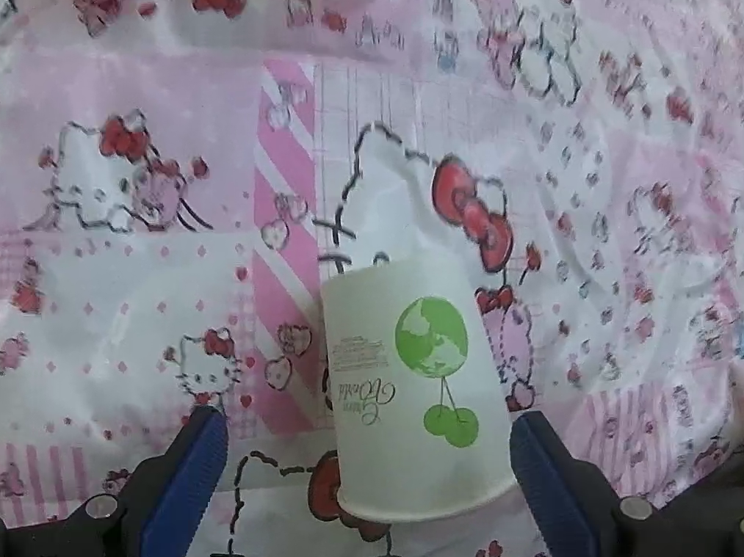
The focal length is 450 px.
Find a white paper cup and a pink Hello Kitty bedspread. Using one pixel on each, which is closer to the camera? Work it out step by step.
White paper cup: at (419, 408), depth ≈ 13.2 cm
Pink Hello Kitty bedspread: at (76, 219), depth ≈ 15.3 cm
Depths: 13.2 < 15.3
Closer to the camera: white paper cup
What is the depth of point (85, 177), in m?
0.156
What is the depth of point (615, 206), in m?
0.250
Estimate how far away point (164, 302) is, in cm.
16.3
